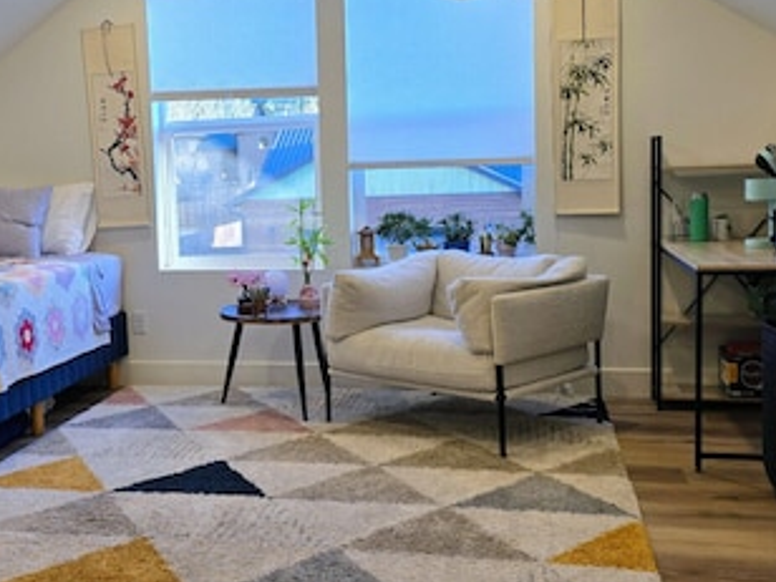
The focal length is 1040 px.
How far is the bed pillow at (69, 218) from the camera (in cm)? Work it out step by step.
Opposite edges: (69, 183), (69, 255)
Real size ≈ 37.6 cm
Size in pixels = 255 - 183 = 72 px
Distance = focal length · real size / size in pixels = 1040 · 37.6 / 72 = 543.1 cm
